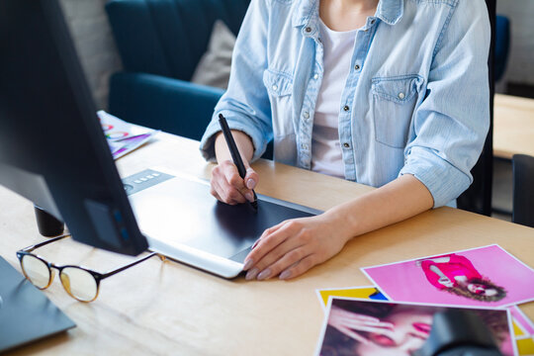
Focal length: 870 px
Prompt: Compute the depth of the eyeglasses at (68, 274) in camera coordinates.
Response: roughly 116 cm

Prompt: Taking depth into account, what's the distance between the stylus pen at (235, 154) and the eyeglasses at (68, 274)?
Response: roughly 36 cm

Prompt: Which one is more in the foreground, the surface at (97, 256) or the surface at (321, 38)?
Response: the surface at (97, 256)

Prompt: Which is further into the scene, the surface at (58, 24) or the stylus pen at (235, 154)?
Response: the stylus pen at (235, 154)

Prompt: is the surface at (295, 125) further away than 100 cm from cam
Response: yes

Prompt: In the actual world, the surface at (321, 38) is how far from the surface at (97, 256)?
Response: roughly 59 cm

